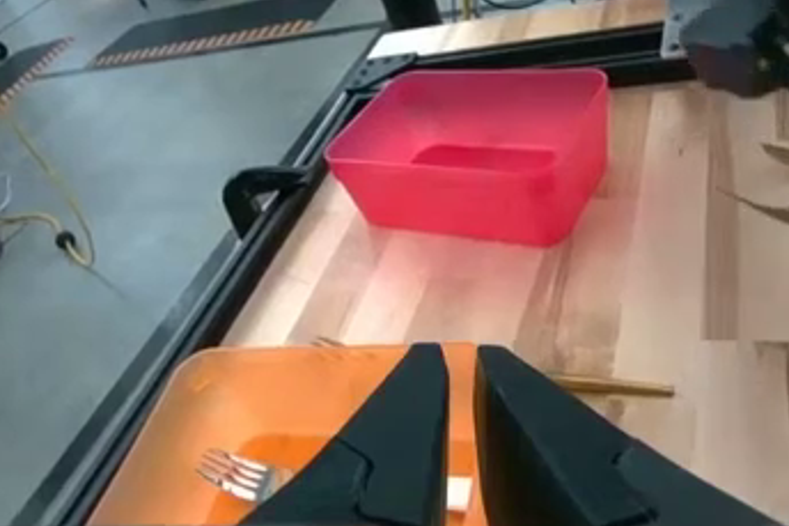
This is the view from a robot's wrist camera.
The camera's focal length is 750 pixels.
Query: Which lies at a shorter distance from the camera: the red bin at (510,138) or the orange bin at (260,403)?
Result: orange bin
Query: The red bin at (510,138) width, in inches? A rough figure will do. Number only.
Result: 8
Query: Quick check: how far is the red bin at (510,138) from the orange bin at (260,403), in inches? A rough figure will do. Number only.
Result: 12
